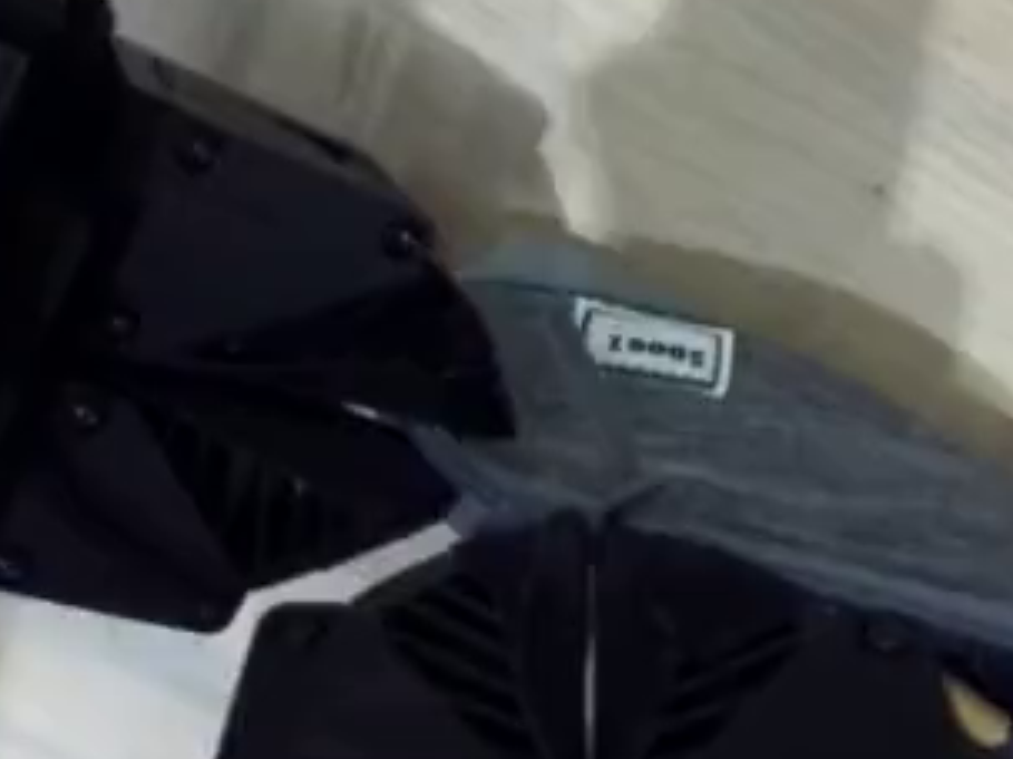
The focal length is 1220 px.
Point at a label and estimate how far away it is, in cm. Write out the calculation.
Pixel: (660, 349)
Opposite edges: (580, 330), (730, 365)
Size in pixels = sqrt((730 - 580)**2 + (365 - 330)**2) = 154 px
Actual size ~ 3.4 cm
Distance = focal length * actual size / size in pixels = 1220 * 3.4 / 154 = 26.9 cm
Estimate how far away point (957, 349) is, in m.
0.311
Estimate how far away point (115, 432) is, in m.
0.193
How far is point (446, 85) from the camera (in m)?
0.296
